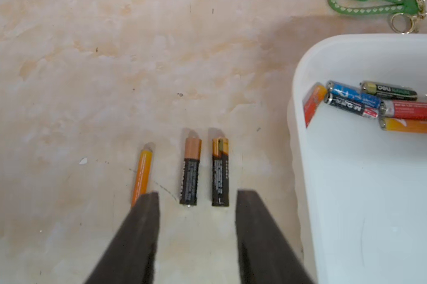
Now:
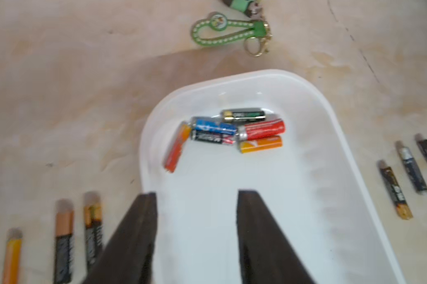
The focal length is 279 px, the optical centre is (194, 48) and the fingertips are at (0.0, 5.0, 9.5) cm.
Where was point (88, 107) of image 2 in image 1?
[219, 50]
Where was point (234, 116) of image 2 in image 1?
[378, 89]
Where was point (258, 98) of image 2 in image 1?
[413, 73]
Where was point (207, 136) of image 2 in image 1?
[346, 102]
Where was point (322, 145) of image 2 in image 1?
out of view
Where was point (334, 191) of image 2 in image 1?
out of view
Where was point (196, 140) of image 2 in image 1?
[331, 105]
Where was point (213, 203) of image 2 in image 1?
[352, 171]
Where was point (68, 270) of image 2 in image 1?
[195, 193]
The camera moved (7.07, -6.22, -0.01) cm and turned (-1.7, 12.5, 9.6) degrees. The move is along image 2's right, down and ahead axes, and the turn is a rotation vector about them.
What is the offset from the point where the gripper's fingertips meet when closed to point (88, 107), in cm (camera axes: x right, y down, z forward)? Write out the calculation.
Same point in image 1: (219, 50)
Lens distortion: small
With the camera's turn undone = (219, 50) rotated by (1.7, -12.5, -9.6) degrees = (157, 43)
Disparity in x = 157 − 88 = 69 px
Pixels from centre = 157 − 194 = -37 px
Depth = (focal length × move right − pixels from centre × move ahead) / disparity = (279 × 7.07 − (-37) × (-0.01)) / 69 = (1972.53 − 0.37) / 69 = 1972.16 / 69 = 28.6 cm
Right of the camera ≈ -10.9 cm
Down from the camera ≈ 5.6 cm
Offset = (right, down, depth) − fingertips = (-10.9, 5.6, 28.6) − (0.0, 5.0, 9.5) = (-10.9, 0.6, 19.1) cm
Between the fingers? no
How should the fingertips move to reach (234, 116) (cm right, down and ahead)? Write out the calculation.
Same point in image 1: (378, 89)
Lens distortion: small
With the camera's turn undone = (378, 89) rotated by (1.7, -12.5, -9.6) degrees = (303, 54)
Disparity in x = 303 − 234 = 69 px
Pixels from centre = 303 − 194 = 109 px
Depth = (focal length × move right − pixels from centre × move ahead) / disparity = (279 × 7.07 − 109 × (-0.01)) / 69 = (1972.53 − (-1.09)) / 69 = 1973.62 / 69 = 28.6 cm
Right of the camera ≈ 4.1 cm
Down from the camera ≈ 6.5 cm
Offset = (right, down, depth) − fingertips = (4.1, 6.5, 28.6) − (0.0, 5.0, 9.5) = (4.1, 1.5, 19.1) cm
Between the fingers? no
